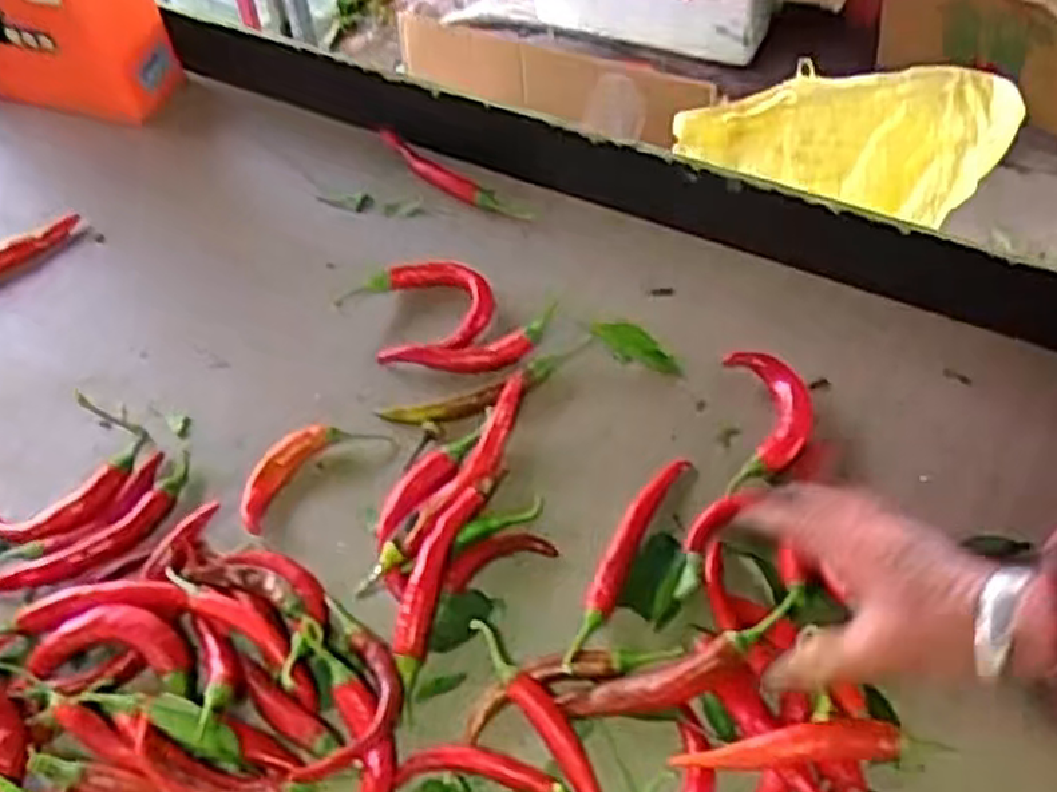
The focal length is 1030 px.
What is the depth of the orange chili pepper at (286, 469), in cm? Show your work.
Edges: (246, 532), (383, 434)
Real size ≈ 10.3 cm
Size in the image = √((383 − 246)² + (532 − 434)²) = 168 px
Distance from the camera = focal length × real size / size in the image = 1030 × 10.3 / 168 = 63.1 cm
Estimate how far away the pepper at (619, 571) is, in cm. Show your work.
Edges: (675, 459), (563, 662)
Real size ≈ 13.0 cm
Size in the image = √((675 − 563)² + (662 − 459)²) = 232 px
Distance from the camera = focal length × real size / size in the image = 1030 × 13.0 / 232 = 57.7 cm
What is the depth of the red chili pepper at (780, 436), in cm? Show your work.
Edges: (762, 352), (769, 477)
Real size ≈ 7.6 cm
Size in the image = √((769 − 762)² + (477 − 352)²) = 125 px
Distance from the camera = focal length × real size / size in the image = 1030 × 7.6 / 125 = 62.6 cm
